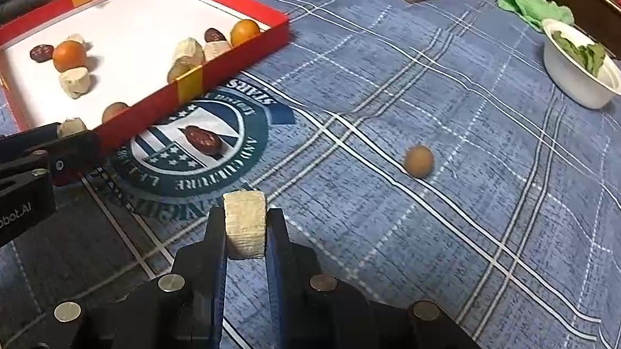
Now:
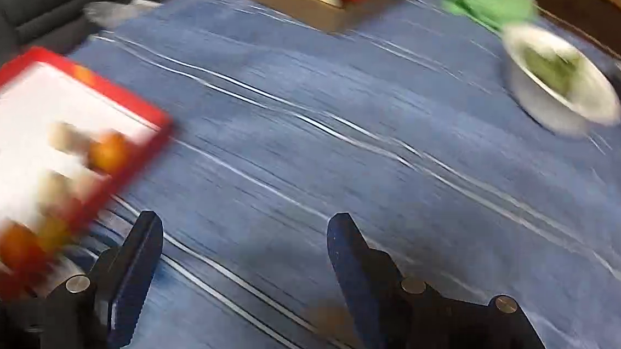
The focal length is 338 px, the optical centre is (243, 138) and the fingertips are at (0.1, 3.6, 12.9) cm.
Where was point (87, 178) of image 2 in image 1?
[221, 46]
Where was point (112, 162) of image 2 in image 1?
[244, 38]
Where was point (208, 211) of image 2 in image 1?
[317, 84]
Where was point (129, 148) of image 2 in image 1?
[257, 32]
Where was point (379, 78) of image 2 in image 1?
[443, 33]
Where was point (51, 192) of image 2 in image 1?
[188, 51]
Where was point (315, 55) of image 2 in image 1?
[394, 8]
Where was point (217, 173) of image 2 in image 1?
[322, 63]
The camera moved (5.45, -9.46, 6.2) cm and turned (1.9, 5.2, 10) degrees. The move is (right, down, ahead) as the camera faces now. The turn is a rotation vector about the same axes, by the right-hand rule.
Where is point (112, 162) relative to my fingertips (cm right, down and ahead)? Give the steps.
Match in image 1: (244, 38)
Lens distortion: small
With the camera's turn undone = (244, 38) rotated by (-1.9, -5.2, -10) degrees = (197, 53)
Parallax in y = 53 − 162 = -109 px
Pixels from centre = 53 − 138 = -85 px
Depth = (focal length × move down − pixels from centre × move ahead) / parallax = (338 × (-9.46) − (-85) × 6.2) / (-109) = (-3197.48 − (-527)) / (-109) = -2670.48 / (-109) = 24.5 cm
Right of the camera ≈ -10.0 cm
Down from the camera ≈ 1.9 cm
From the fingertips = (right, down, depth) − fingertips = (-10.0, 1.9, 24.5) − (0.1, 3.6, 12.9) = (-10.1, -1.7, 11.6) cm
Between the fingers? no
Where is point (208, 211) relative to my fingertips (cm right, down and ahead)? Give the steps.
Match in image 1: (317, 84)
Lens distortion: small
With the camera's turn undone = (317, 84) rotated by (-1.9, -5.2, -10) degrees = (276, 87)
Parallax in y = 87 − 211 = -124 px
Pixels from centre = 87 − 138 = -51 px
Depth = (focal length × move down − pixels from centre × move ahead) / parallax = (338 × (-9.46) − (-51) × 6.2) / (-124) = (-3197.48 − (-316.2)) / (-124) = -2881.28 / (-124) = 23.2 cm
Right of the camera = (x − centre x) × depth / focal length = (208 − 243) × 23.2 / 338 = -2.4 cm
Down from the camera = (y − centre y) × depth / focal length = (211 − 138) × 23.2 / 338 = 5.0 cm
From the fingertips = (right, down, depth) − fingertips = (-2.4, 5.0, 23.2) − (0.1, 3.6, 12.9) = (-2.5, 1.4, 10.3) cm
Between the fingers? no
